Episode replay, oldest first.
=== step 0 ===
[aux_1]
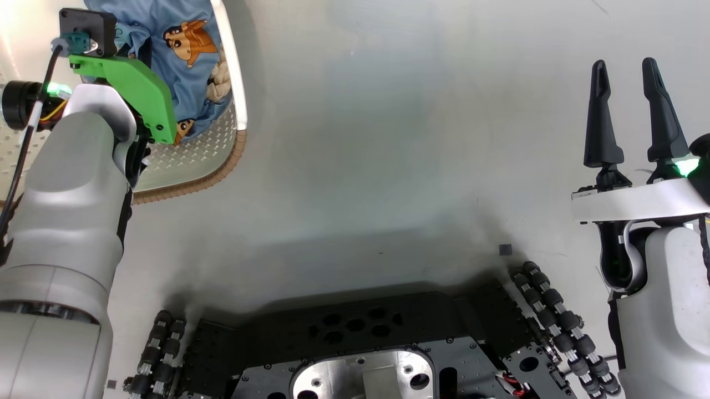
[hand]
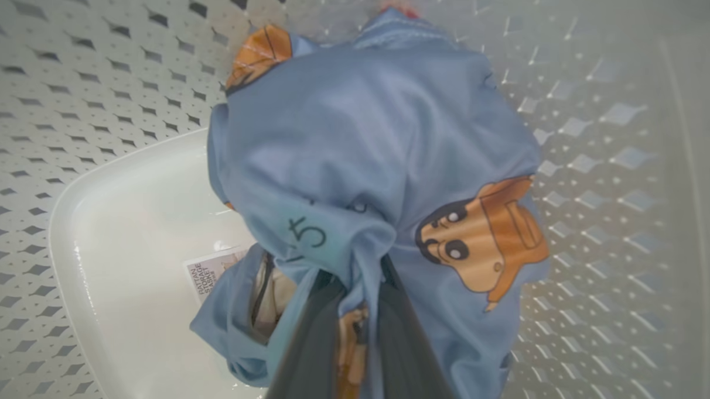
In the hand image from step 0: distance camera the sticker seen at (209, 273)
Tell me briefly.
The camera is 13.9 centimeters from the sticker seen at (209, 273).
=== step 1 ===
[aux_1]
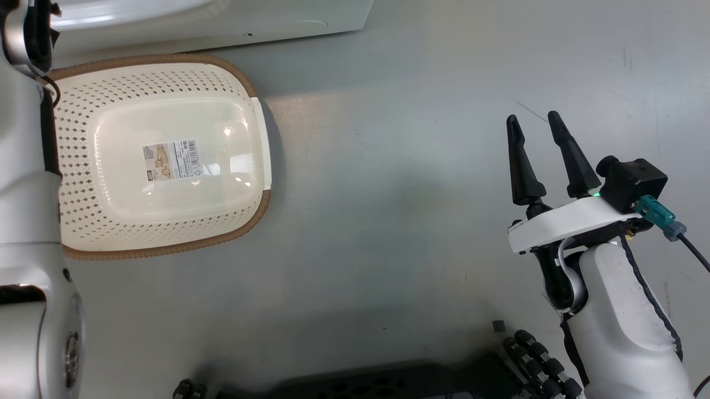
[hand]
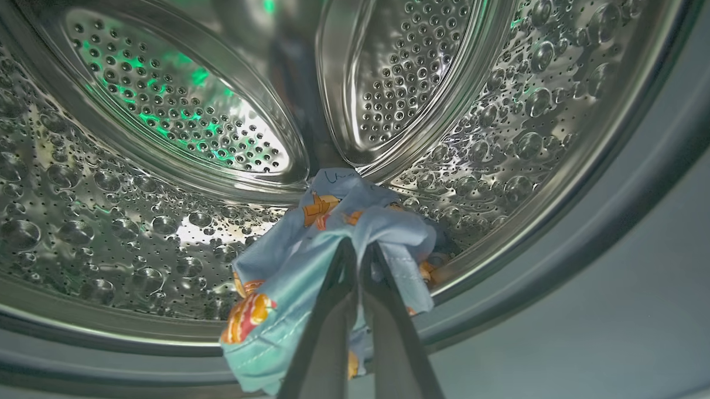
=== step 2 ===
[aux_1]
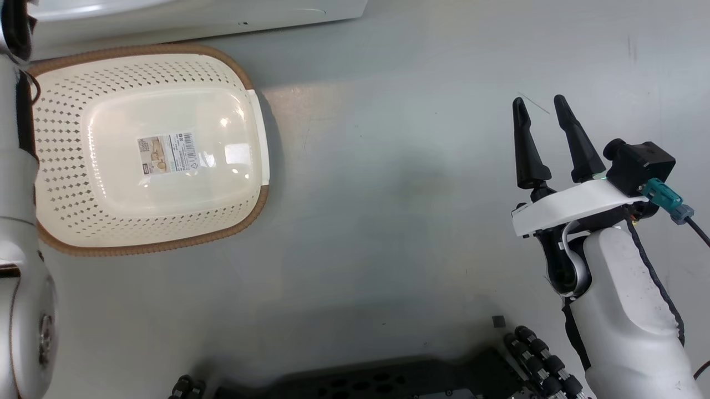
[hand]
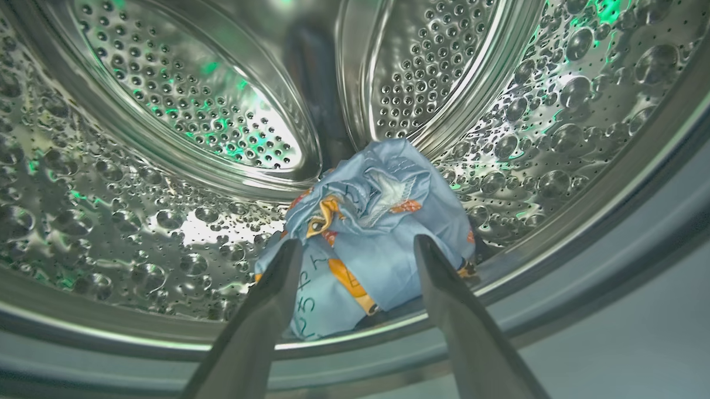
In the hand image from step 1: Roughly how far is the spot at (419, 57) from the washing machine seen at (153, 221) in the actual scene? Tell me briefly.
I get 35.6 centimeters.
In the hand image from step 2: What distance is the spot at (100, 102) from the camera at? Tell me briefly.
Looks like 30.4 centimeters.
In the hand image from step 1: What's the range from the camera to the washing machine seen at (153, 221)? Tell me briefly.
Looks like 31.6 centimeters.
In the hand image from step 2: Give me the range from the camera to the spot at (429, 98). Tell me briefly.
I'd say 35.8 centimeters.
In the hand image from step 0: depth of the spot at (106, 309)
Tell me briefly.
Looks like 12.9 centimeters.
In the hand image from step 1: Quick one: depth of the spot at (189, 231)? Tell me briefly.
The camera is 33.3 centimeters from the spot at (189, 231).
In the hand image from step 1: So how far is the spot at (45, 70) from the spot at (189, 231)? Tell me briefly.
The distance is about 21.7 centimeters.
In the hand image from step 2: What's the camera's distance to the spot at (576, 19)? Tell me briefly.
Close to 23.5 centimeters.
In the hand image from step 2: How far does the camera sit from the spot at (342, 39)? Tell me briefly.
It's roughly 29.5 centimeters from the lens.
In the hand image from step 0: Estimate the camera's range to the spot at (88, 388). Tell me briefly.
The depth is 13.0 centimeters.
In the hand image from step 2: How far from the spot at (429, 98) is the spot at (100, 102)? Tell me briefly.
approx 37.0 centimeters
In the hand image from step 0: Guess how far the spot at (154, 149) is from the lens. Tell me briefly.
Close to 13.1 centimeters.
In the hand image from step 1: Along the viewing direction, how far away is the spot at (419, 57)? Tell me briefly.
The spot at (419, 57) sits about 34.2 centimeters away.
